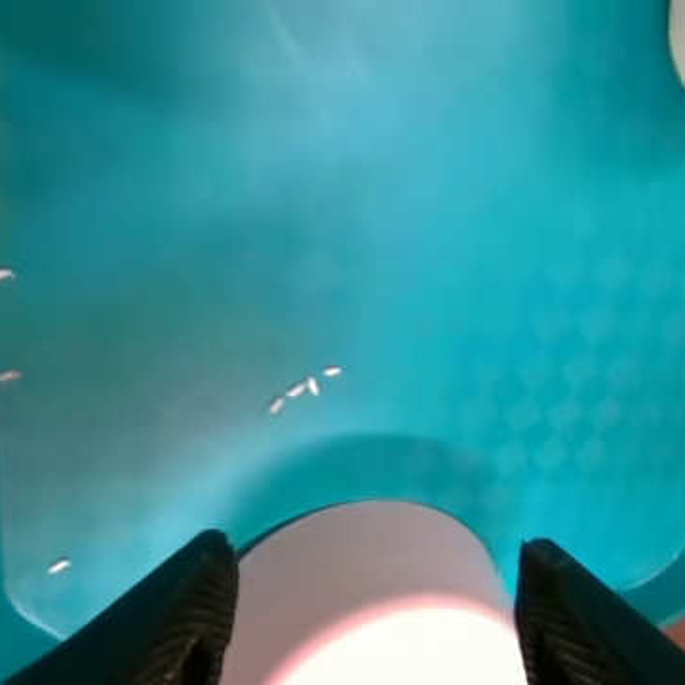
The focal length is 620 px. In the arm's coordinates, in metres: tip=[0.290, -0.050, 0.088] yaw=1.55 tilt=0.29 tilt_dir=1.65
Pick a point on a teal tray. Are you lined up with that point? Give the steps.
Teal tray: at (417, 193)
Going straight down, the gripper lands at: (284, 330)
Error right in the image ≈ 0.038 m
Error up in the image ≈ 0.037 m
Image right, in the arm's axes = (cos(yaw), sin(yaw)) = (cos(1.55), sin(1.55)) = (0.021, 1.000)
Image up, in the arm's axes = (-sin(yaw), cos(yaw)) = (-1.000, 0.021)
Move = error right × image right + error up × image up = 0.038 × (0.021, 1.000) + 0.037 × (-1.000, 0.021) = (-0.036, 0.039) m
Target = tip + move = (0.290, -0.050) + (-0.036, 0.039) = (0.254, -0.011) m
Distance to move = √((-0.036)² + 0.039²) = 0.053 m
Lined up (within 0.02 m)? 0.053 ≥ 0.02, so no
